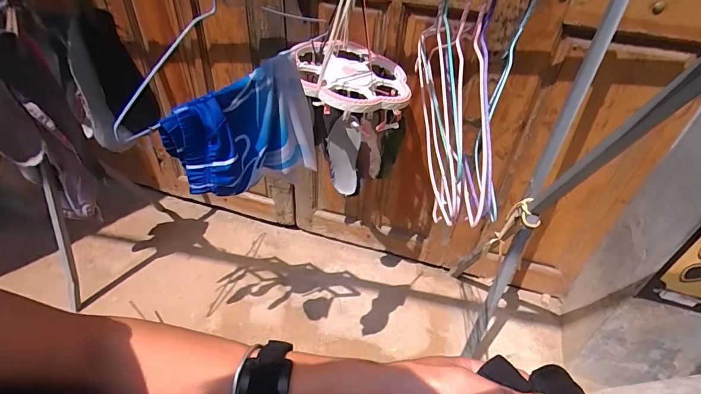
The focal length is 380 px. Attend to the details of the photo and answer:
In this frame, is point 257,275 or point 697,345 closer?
point 697,345

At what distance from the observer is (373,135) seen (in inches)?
40.20

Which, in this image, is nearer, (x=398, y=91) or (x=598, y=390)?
(x=398, y=91)

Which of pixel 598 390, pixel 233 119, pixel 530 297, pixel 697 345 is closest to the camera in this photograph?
pixel 233 119

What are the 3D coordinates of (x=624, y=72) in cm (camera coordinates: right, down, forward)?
(67.2, -30.6, 92.4)

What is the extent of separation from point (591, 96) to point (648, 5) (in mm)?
216

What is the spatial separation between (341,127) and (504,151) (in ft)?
1.722

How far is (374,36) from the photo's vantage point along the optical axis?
1.075 metres

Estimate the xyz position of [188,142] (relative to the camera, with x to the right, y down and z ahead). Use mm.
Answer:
(-227, -76, 527)

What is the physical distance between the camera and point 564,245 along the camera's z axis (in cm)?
129.8

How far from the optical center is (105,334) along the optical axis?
271mm

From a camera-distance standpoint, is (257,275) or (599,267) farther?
(257,275)

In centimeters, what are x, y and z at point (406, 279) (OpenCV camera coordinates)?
(22.4, 33.2, 152.1)

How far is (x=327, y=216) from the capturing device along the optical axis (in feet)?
4.993

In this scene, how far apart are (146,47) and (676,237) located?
1.662 meters

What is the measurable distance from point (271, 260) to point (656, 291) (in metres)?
1.251

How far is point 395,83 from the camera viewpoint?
995 millimetres

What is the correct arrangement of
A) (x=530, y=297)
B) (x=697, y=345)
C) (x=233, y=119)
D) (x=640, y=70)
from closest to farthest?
(x=233, y=119) → (x=640, y=70) → (x=697, y=345) → (x=530, y=297)

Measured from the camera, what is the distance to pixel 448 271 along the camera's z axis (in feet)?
4.931

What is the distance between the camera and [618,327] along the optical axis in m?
1.072

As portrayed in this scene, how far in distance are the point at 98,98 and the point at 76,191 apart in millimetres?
735

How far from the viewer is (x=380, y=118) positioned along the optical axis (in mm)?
1000

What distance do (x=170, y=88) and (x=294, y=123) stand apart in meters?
0.952
